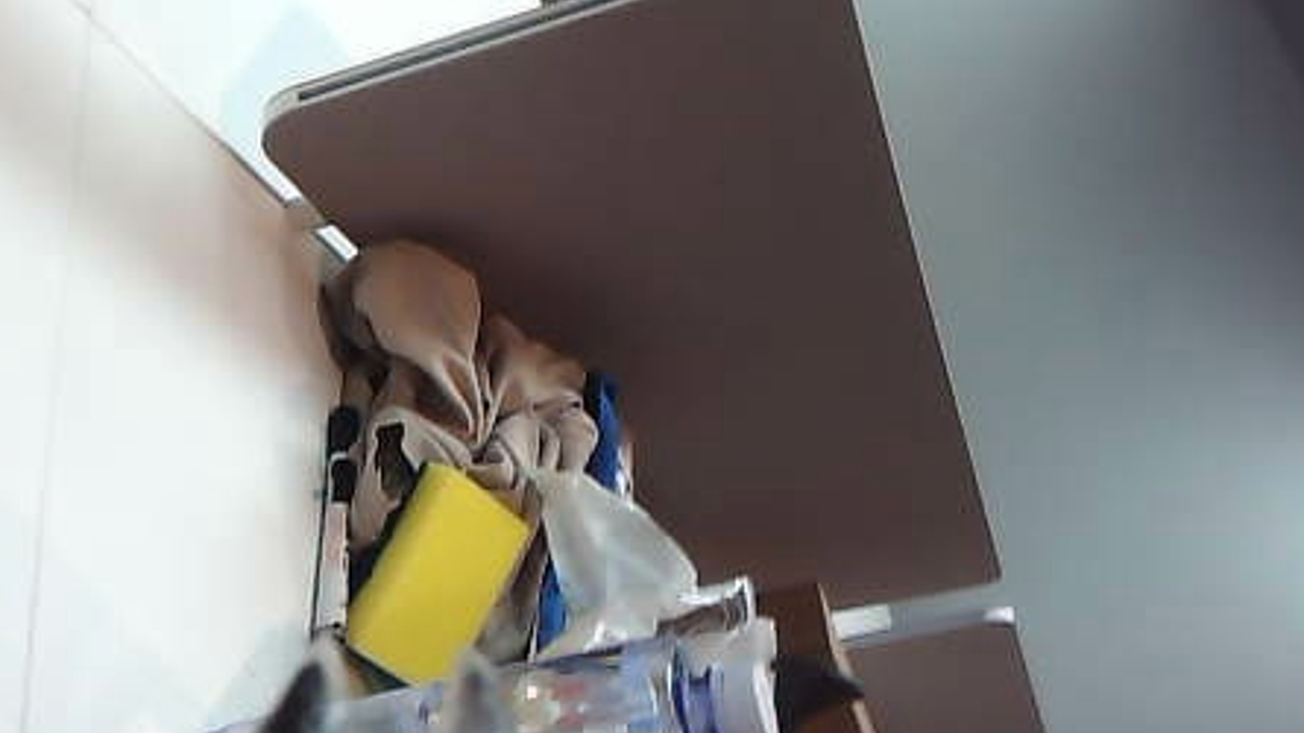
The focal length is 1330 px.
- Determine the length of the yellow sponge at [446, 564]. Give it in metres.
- Around 0.102 metres
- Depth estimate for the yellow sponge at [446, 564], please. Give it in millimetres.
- Around 702 millimetres
